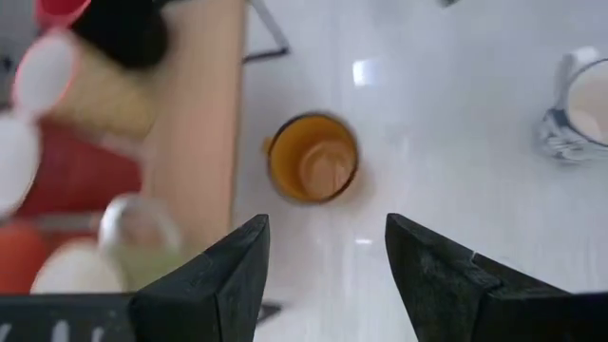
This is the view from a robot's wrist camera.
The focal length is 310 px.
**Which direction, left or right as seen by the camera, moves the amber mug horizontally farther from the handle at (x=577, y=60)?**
Left.

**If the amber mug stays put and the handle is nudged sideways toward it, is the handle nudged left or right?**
Left.

